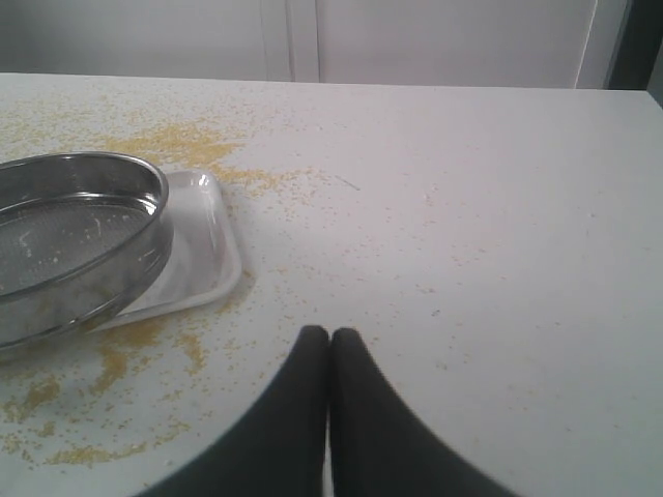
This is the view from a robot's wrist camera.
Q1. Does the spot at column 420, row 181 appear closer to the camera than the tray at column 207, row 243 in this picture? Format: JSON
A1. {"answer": false}

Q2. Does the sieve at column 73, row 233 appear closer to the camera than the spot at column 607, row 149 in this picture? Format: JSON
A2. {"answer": true}

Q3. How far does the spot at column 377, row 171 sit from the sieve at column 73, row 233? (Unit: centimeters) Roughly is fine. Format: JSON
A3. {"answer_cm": 28}

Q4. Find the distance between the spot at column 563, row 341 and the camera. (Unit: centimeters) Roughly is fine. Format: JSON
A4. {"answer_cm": 33}

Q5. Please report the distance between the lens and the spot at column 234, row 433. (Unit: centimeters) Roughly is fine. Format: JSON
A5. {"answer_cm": 7}

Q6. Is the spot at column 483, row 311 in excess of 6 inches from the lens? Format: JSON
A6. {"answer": true}

